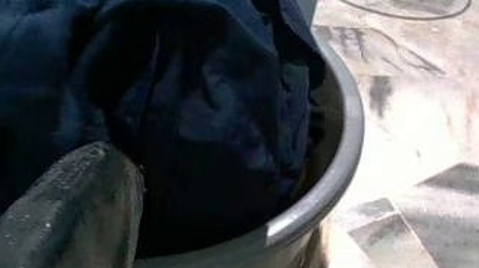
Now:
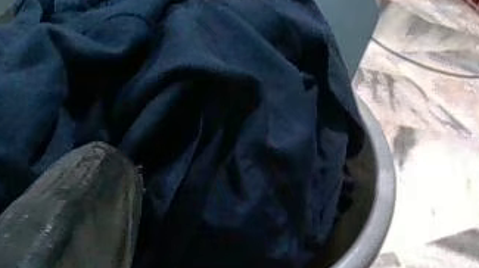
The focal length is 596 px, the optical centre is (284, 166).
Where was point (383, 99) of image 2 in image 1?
[354, 53]
